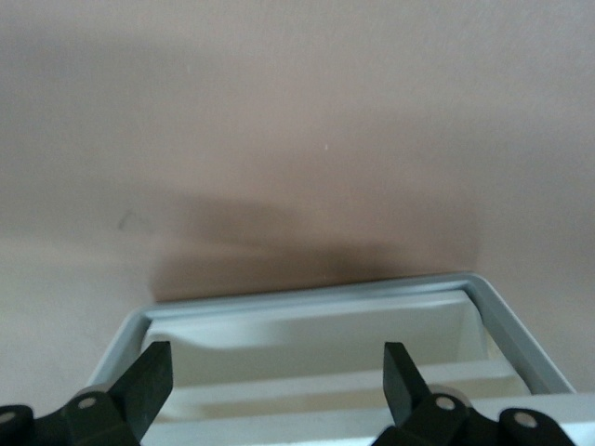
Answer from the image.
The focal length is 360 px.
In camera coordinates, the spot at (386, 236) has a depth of 27.1 centimeters.
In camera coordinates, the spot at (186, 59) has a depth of 21.3 centimeters.
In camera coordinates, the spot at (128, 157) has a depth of 24.2 centimeters.
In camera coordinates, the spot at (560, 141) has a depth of 23.5 centimeters.
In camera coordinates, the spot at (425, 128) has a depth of 23.2 centimeters.
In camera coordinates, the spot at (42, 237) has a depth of 27.3 centimeters.
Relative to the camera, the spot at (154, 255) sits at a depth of 28.0 centimeters.
